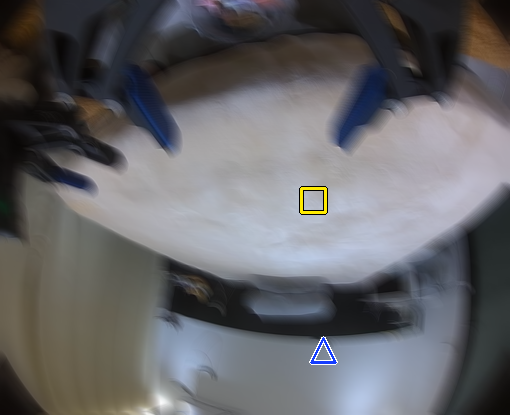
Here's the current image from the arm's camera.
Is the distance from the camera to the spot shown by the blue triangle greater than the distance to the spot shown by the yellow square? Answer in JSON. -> {"estimate": true}
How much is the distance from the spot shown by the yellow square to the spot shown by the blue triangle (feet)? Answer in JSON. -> {"estimate_ft": 6.7}
